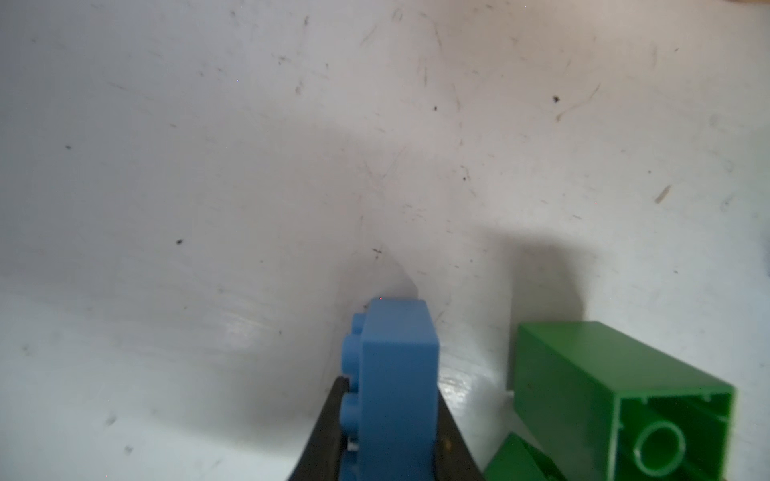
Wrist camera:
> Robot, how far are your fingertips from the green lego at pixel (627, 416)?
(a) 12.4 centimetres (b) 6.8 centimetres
b
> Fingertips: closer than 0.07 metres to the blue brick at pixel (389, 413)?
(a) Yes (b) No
a
